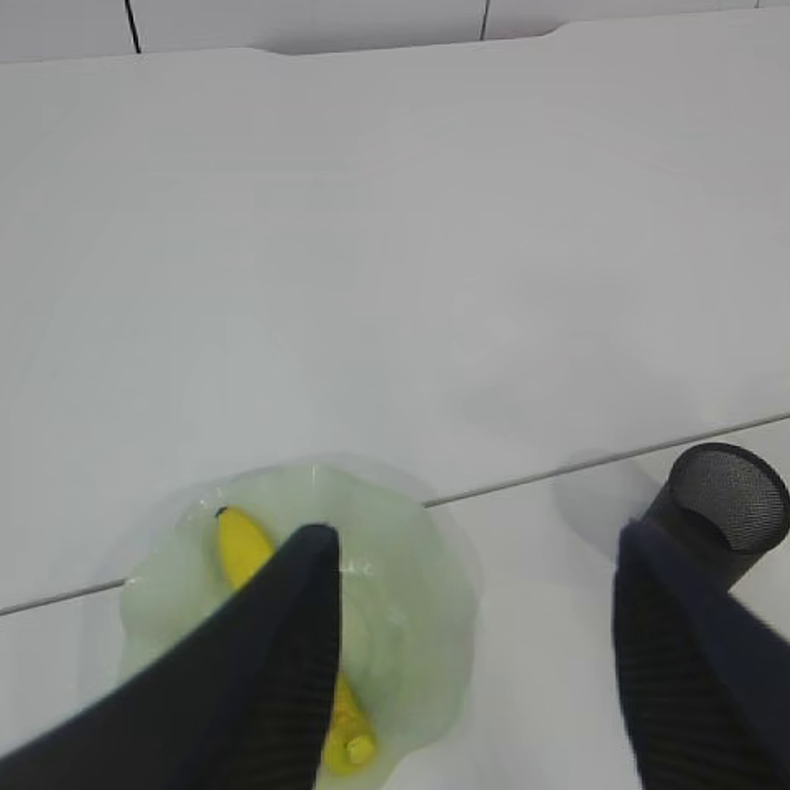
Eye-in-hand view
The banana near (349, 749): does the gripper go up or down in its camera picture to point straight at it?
Down
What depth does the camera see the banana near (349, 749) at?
Around 46.5 cm
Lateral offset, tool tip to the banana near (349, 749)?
7.0 cm left
